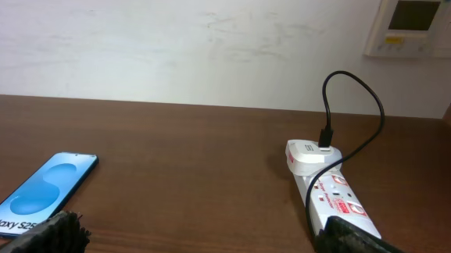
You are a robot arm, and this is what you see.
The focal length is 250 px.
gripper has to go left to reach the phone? Yes.
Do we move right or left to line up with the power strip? For the power strip, it's right.
